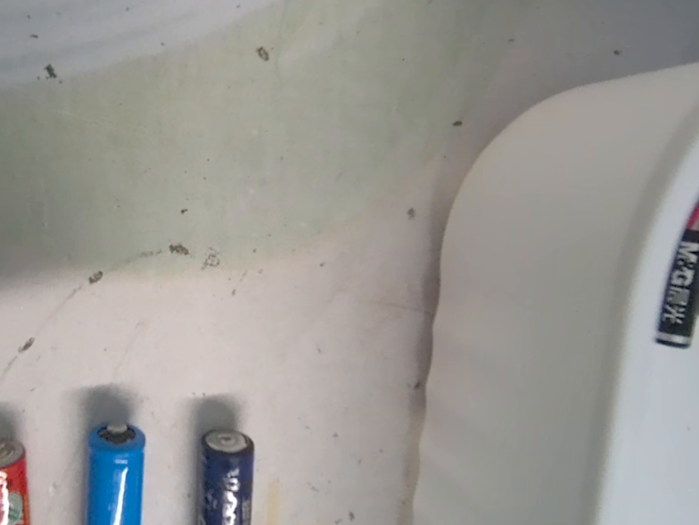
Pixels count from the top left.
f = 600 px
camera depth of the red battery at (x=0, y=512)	4.8 inches
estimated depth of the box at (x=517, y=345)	5.4 inches
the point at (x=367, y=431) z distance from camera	6.9 inches
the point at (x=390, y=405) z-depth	7.0 inches
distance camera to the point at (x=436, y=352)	6.8 inches
